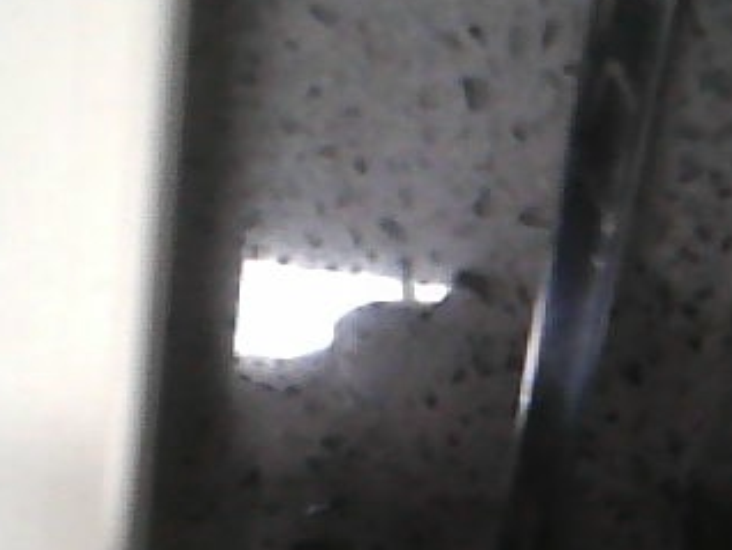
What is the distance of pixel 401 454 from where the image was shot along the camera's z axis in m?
0.124

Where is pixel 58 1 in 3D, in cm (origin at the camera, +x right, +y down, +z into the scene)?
(-3.0, -2.7, 12.0)

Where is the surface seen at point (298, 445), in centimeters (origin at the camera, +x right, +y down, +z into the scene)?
(-0.7, 1.9, 12.6)

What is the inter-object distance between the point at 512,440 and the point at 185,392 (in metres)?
0.036

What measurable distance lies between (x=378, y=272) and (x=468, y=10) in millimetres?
29

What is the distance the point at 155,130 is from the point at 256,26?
0.048 feet

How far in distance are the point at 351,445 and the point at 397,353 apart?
0.46 inches

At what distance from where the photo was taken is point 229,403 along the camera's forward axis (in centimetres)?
12.7

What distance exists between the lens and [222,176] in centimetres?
12.2

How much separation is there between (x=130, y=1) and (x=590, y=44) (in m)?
0.046

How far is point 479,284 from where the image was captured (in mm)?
119

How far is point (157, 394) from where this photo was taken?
0.127 meters

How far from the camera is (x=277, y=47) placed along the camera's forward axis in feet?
0.390

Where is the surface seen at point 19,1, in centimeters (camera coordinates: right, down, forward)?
(-3.4, -2.7, 12.1)

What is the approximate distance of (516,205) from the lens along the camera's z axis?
0.117 m

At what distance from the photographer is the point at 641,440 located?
0.119m

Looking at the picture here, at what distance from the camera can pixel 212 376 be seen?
0.414ft
